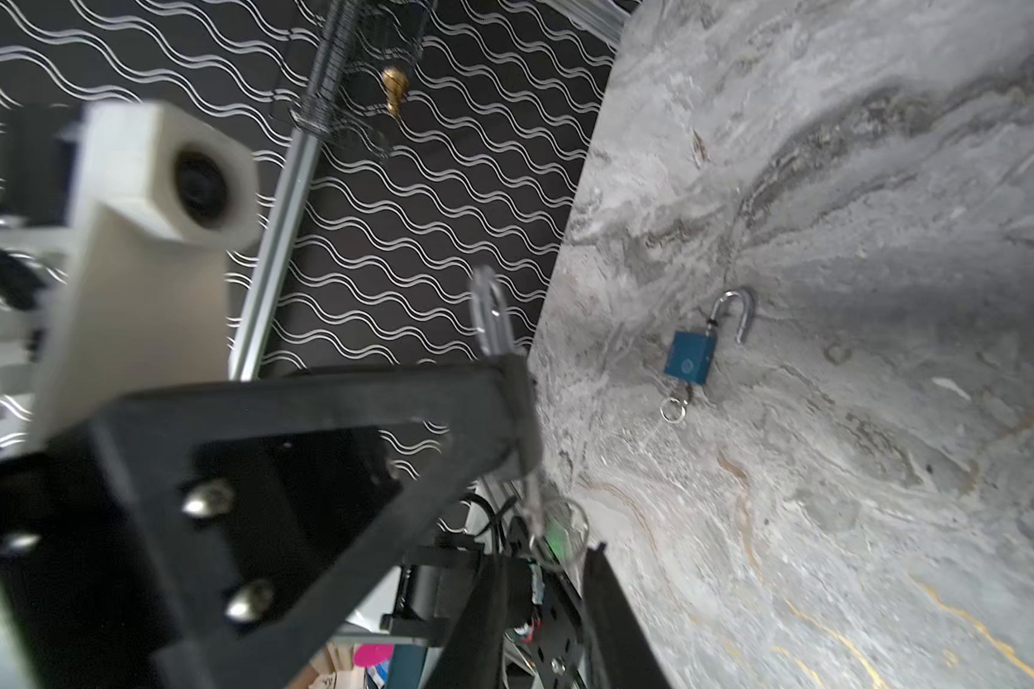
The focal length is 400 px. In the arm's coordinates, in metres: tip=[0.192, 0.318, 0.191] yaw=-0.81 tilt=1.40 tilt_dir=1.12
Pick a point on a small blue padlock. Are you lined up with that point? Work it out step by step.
Small blue padlock: at (693, 347)
Where the gripper would land if lowered straight down: (540, 574)
Gap right in the image ~ -0.060 m, after correcting for the viewing angle (in raw pixels, the point is right of the landing spot)
Gap up in the image ~ 0.175 m
Image right, in the arm's axes = (cos(yaw), sin(yaw)) = (cos(-0.81), sin(-0.81)) = (0.689, -0.724)
Image up, in the arm's axes = (-sin(yaw), cos(yaw)) = (0.724, 0.689)
Move = gap right * image right + gap up * image up = -0.060 * (0.689, -0.724) + 0.175 * (0.724, 0.689) = (0.085, 0.164) m
New position = tip + move = (0.192, 0.318) + (0.085, 0.164) = (0.277, 0.482) m
Distance to move = sqrt(0.085**2 + 0.164**2) = 0.185 m
Lined up (within 0.02 m)? 0.185 >= 0.02, so no
